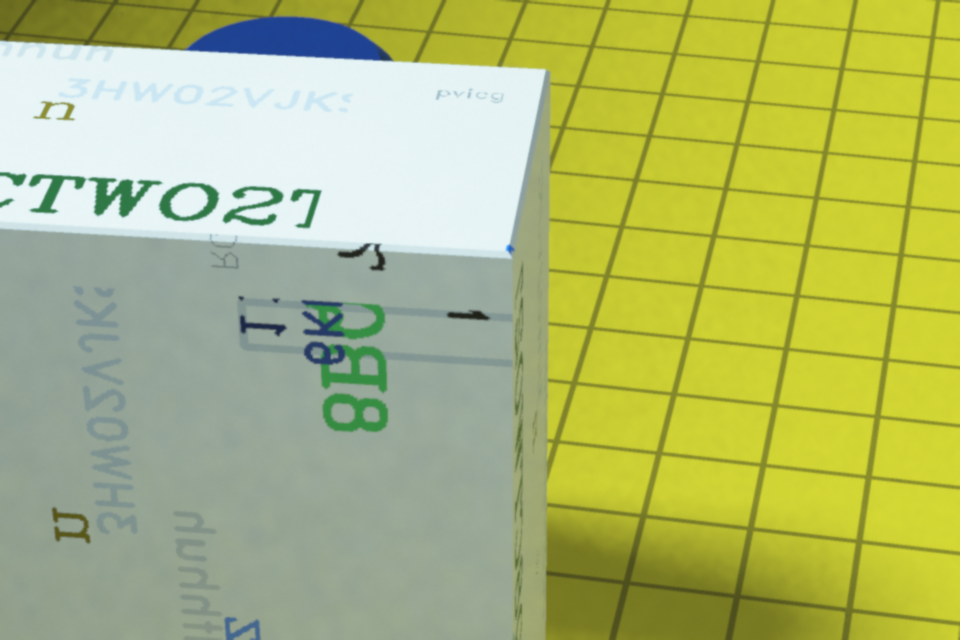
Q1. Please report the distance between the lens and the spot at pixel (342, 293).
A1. I'd estimate 43.7 cm.

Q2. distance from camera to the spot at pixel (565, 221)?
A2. It's 82.8 cm away.

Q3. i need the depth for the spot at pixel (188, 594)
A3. It's about 47.4 cm away.

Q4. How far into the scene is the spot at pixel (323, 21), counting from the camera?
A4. 64.6 cm, roughly.

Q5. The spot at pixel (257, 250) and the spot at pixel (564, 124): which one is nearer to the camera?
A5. The closer one is the spot at pixel (257, 250).

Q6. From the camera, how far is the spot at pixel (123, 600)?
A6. Roughly 47.7 cm from the viewpoint.

